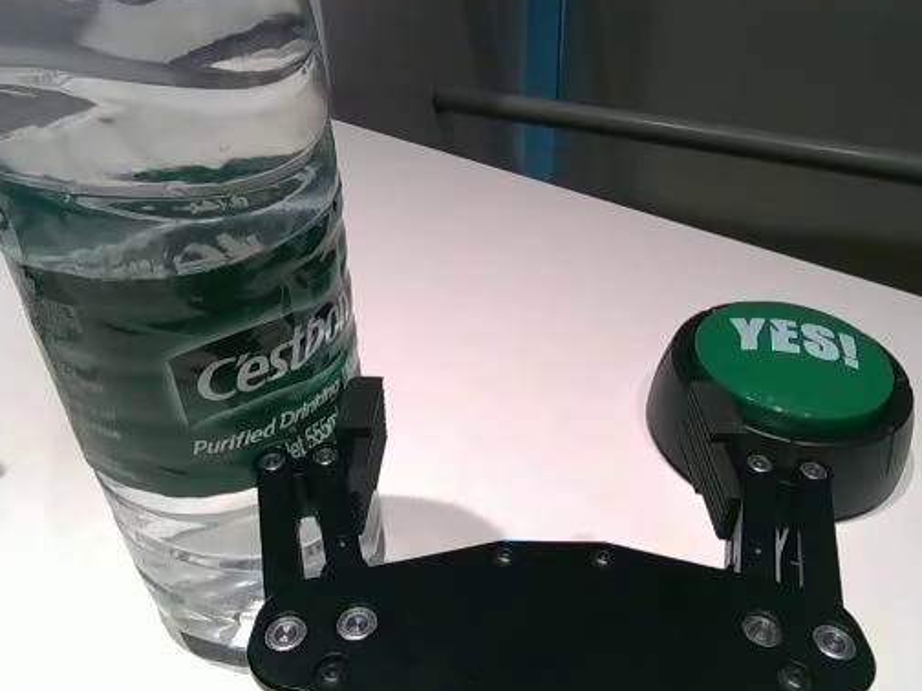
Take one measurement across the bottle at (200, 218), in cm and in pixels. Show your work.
True span ≈ 5.6 cm
Endpoints: (18, 283), (337, 171)
Span in the image = √((337 - 18)² + (283 - 171)²) = 338 px
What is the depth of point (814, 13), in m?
0.570
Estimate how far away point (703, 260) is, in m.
0.362
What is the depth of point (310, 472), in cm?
14.3
